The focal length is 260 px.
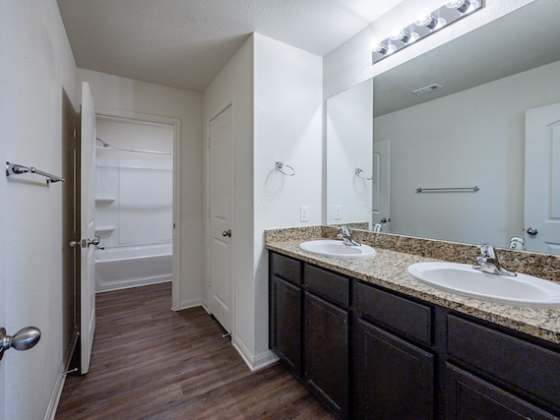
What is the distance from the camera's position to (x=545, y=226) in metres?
1.16

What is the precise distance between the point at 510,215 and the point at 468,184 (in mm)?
236

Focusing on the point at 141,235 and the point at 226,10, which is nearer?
the point at 226,10

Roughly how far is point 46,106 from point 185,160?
4.72 feet

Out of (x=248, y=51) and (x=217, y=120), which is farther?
(x=217, y=120)

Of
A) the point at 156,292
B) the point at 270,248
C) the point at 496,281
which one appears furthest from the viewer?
the point at 156,292

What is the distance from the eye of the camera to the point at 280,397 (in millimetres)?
1564

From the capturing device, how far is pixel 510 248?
4.01 ft

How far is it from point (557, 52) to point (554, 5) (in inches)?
7.8

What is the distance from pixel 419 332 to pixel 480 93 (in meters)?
1.21

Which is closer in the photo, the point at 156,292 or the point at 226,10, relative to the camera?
the point at 226,10

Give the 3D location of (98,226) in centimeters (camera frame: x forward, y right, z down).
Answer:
(353, -253, 23)

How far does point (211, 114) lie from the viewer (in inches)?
103

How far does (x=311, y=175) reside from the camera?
2100 millimetres

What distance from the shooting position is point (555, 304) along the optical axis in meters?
0.82

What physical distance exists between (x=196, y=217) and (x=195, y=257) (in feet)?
1.43

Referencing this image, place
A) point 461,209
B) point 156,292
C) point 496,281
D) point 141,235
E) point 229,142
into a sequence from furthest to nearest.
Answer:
point 141,235, point 156,292, point 229,142, point 461,209, point 496,281

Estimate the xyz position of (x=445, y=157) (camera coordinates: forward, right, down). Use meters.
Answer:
(1.50, 0.94, -0.30)

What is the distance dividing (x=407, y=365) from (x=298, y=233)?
116 centimetres

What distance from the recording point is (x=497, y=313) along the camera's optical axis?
784mm

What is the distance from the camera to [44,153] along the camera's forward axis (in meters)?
1.31

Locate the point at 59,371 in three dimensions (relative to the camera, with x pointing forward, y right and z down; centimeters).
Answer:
(158, -138, 101)

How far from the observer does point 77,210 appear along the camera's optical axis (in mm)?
2161
